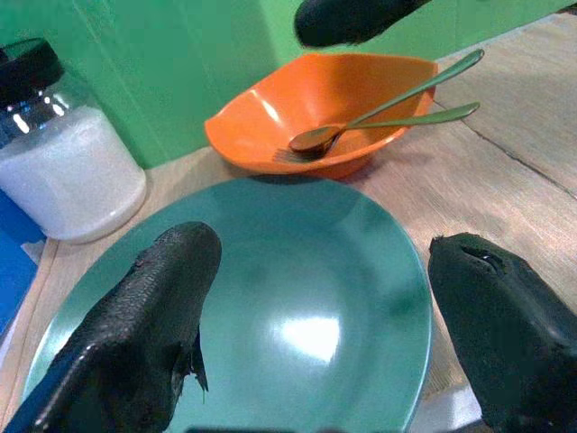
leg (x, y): Leg not visible.
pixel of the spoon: x=314, y=139
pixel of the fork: x=402, y=121
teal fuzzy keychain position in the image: Teal fuzzy keychain not found.
